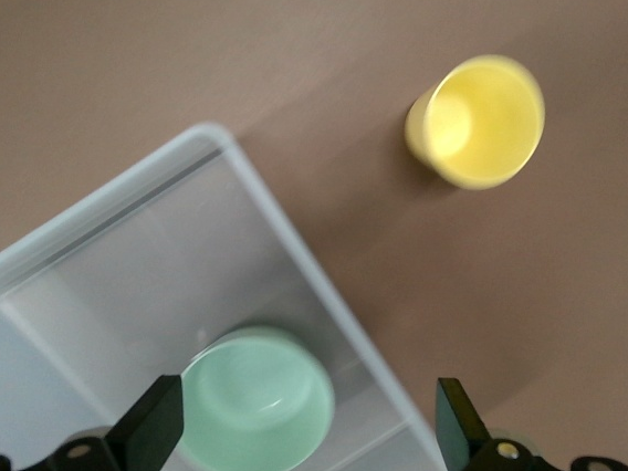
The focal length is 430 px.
Q: Report fingertip-to-cup located at <475, 124> range.
A: 25.1 cm
